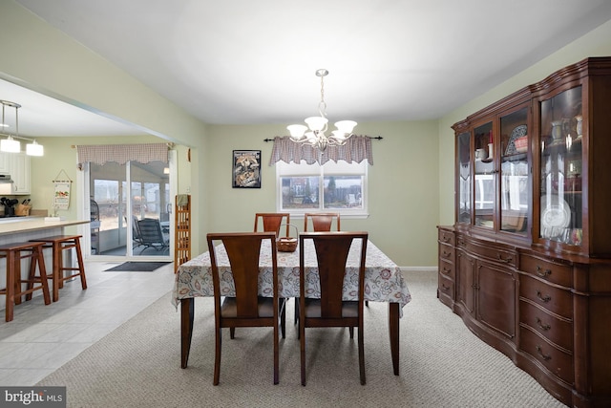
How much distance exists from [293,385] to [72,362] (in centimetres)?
171

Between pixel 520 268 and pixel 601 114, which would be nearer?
pixel 601 114

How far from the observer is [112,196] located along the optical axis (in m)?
5.23

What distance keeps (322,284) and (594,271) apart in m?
1.56

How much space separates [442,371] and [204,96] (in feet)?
11.8

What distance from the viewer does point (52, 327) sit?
2.57 metres

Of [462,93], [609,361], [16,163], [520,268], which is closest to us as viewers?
[609,361]

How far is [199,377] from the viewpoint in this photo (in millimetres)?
1860

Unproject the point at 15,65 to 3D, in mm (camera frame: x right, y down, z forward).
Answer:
(-1831, -875, 1691)

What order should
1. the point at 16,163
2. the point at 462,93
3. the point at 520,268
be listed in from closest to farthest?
the point at 520,268
the point at 462,93
the point at 16,163

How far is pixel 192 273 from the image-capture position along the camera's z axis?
6.23ft

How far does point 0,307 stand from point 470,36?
5300 millimetres

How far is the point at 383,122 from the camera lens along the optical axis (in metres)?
4.37

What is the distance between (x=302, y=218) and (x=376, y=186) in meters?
1.34

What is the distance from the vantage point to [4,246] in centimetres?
284

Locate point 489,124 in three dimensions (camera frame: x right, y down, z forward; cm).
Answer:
(171, -74, 249)

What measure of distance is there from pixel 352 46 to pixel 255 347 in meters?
2.59

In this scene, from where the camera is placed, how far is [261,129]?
449 centimetres

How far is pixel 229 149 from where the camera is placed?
4.53 metres

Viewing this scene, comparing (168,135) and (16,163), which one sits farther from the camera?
(16,163)

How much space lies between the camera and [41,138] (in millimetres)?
5129

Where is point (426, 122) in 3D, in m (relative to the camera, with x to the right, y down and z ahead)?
(1.95, -1.31, 4.32)

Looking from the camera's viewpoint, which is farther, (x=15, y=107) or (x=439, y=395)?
(x=15, y=107)
